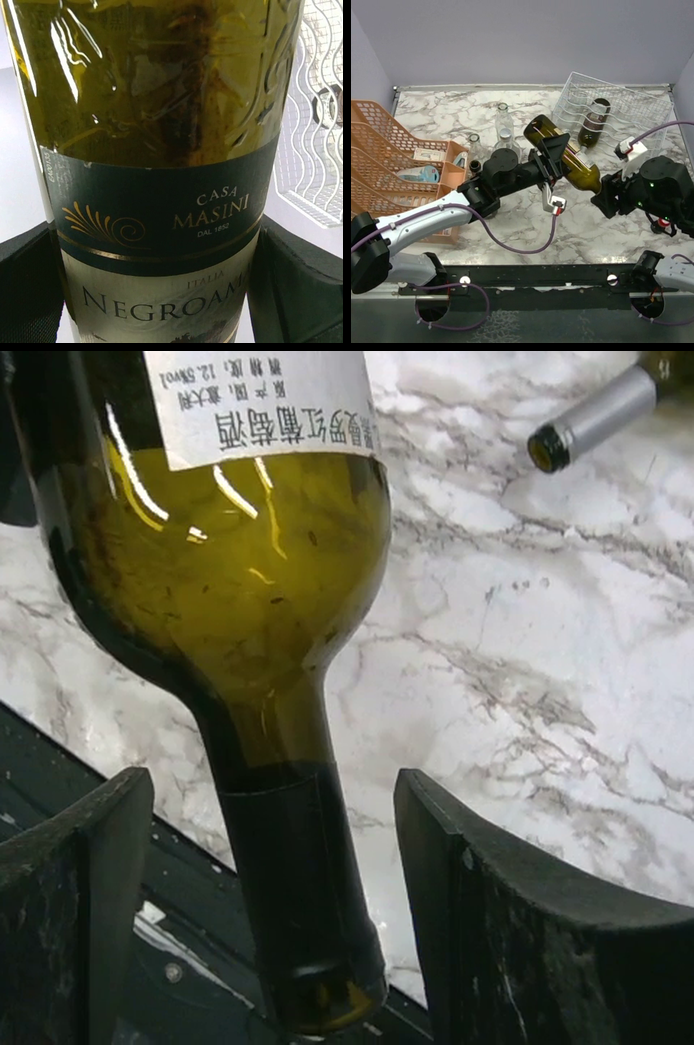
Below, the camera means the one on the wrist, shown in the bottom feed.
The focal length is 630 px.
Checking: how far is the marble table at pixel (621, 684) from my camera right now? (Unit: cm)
The marble table at pixel (621, 684) sits about 41.2 centimeters away.
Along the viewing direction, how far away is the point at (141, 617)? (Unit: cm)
About 11.3 centimeters from the camera.
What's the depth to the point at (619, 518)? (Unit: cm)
It's roughly 42.1 centimeters from the lens.
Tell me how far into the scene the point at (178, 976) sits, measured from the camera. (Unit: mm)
Its depth is about 409 millimeters.
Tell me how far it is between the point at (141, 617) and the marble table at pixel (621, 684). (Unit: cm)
Best guess: 36.7 centimeters.
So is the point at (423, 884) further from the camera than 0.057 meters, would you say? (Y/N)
Y
